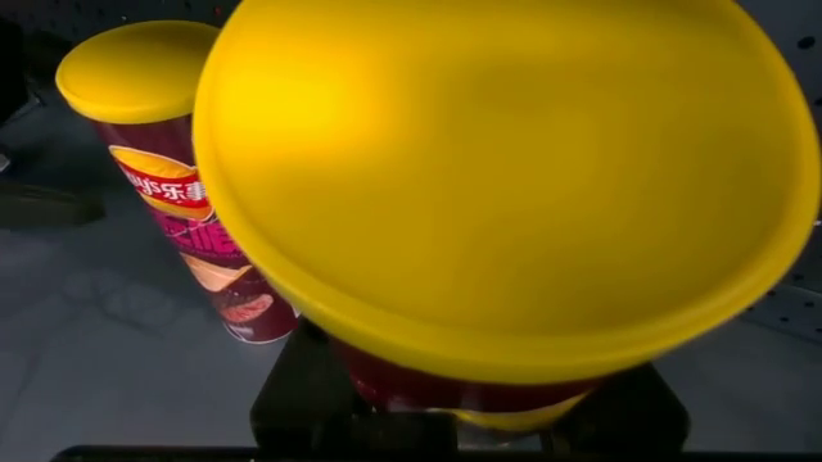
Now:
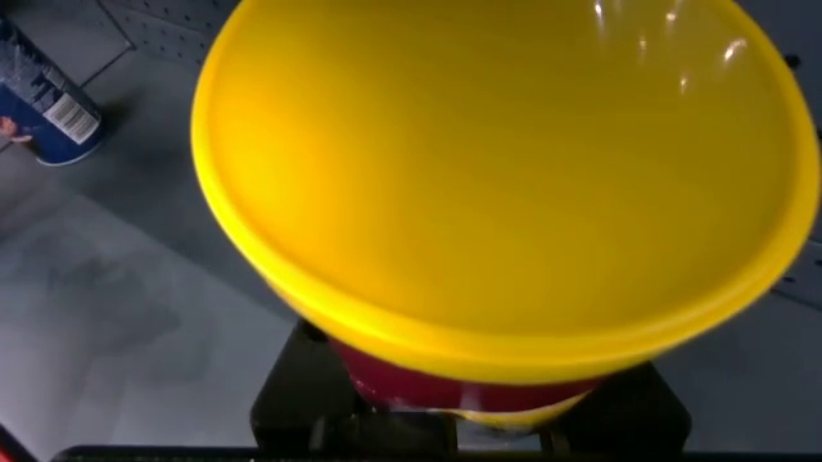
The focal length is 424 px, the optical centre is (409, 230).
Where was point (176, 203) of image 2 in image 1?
[88, 224]
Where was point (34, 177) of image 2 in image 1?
out of view
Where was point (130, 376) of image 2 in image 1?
[42, 356]
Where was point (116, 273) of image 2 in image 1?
[28, 281]
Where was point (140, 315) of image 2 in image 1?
[53, 309]
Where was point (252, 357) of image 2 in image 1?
[157, 330]
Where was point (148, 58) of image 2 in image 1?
[60, 114]
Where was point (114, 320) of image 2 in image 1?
[26, 316]
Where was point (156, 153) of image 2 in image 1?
[68, 187]
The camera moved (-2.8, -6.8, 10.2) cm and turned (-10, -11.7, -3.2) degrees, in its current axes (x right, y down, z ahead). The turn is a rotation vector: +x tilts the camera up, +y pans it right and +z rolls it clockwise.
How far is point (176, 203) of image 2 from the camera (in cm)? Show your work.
Match in image 1: (88, 224)
Lens distortion: small
Corrected for the turn = (88, 224) rotated by (10, 11.7, 3.2) degrees = (205, 140)
Shift in y = 140 − 203 = -63 px
Pixels from centre = 140 − 230 = -90 px
Depth = (focal length × move down − pixels from centre × move ahead) ÷ shift = (424 × (-6.8) − (-90) × 10.2) ÷ (-63) = (-2883.2 − (-918)) ÷ (-63) = -1965.2 ÷ (-63) = 31.2 cm
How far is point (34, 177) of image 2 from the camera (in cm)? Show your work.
Match in image 1: out of view, so can't triangulate
Depth by eye ≈ 34.1 cm
